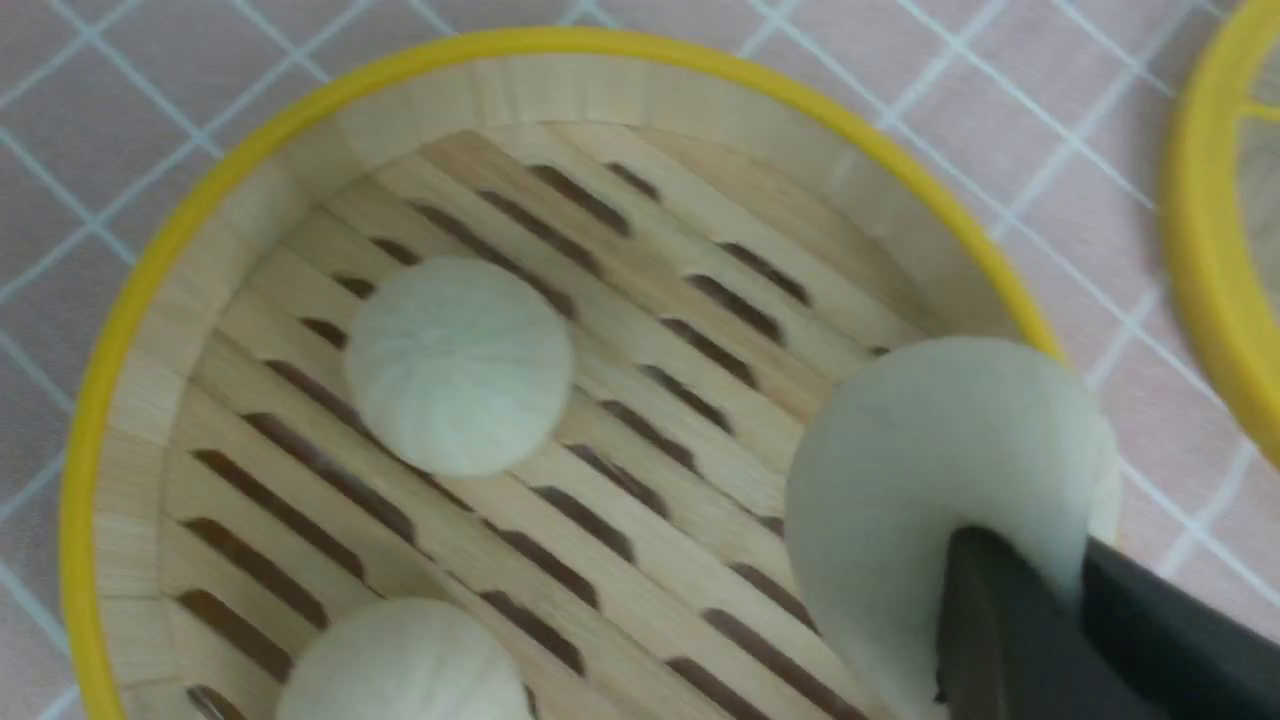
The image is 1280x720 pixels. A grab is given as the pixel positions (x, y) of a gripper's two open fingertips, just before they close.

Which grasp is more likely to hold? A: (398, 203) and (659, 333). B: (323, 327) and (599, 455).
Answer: B

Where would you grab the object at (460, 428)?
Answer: [[327, 443], [607, 315]]

